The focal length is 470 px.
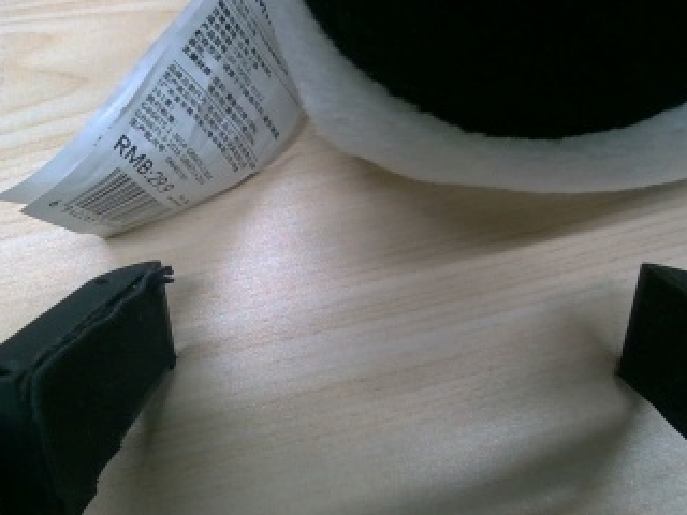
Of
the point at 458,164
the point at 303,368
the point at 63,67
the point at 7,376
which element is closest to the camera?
the point at 7,376

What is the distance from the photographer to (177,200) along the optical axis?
0.104m

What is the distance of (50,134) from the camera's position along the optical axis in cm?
12.7

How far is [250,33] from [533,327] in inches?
3.51

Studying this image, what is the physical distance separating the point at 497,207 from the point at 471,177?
0.128 feet

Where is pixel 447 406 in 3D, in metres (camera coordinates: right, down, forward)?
(0.021, 0.030, 0.094)

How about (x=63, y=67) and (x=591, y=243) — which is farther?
(x=63, y=67)

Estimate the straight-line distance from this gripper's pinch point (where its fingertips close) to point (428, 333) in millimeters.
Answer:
16

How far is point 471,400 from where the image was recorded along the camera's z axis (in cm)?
9.5

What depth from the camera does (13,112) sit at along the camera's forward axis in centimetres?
13.1

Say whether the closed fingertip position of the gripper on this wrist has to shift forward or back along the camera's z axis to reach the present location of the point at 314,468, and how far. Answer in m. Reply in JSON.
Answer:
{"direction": "back", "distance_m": 0.023}

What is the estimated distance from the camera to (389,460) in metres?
0.090

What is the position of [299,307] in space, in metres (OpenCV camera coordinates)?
(-0.010, 0.011, 0.104)

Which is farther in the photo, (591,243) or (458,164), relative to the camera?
(591,243)

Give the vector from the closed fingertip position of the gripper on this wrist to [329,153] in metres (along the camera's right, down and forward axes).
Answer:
(-0.016, -0.035, 0.009)

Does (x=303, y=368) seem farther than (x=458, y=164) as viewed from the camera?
Yes

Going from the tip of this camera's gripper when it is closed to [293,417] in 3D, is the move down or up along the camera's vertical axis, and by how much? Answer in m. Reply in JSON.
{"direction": "down", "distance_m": 0.025}

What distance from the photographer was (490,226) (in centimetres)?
11.2

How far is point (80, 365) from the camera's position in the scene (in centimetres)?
6.2

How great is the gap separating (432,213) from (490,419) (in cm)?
4.9

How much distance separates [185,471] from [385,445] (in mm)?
39

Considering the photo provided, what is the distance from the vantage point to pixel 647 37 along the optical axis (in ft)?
0.147

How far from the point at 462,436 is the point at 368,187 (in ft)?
0.202

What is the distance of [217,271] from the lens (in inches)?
4.27

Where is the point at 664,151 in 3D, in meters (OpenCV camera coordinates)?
(0.044, -0.015, 0.062)

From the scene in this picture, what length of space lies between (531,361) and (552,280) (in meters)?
0.020

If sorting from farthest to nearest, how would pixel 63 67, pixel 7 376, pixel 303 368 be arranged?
pixel 63 67
pixel 303 368
pixel 7 376
